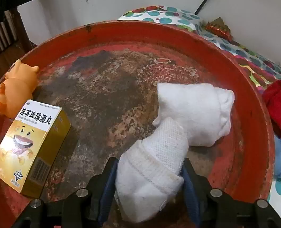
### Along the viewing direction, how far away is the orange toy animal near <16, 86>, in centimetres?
13.4 centimetres.

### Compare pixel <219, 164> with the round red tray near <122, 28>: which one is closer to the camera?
Pixel <219, 164>.

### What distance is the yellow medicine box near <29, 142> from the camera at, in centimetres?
11.3 centimetres.

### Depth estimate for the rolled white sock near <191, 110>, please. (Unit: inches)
4.5 inches.

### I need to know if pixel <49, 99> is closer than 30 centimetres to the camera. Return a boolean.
True

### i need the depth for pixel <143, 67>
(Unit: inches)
8.4 inches.

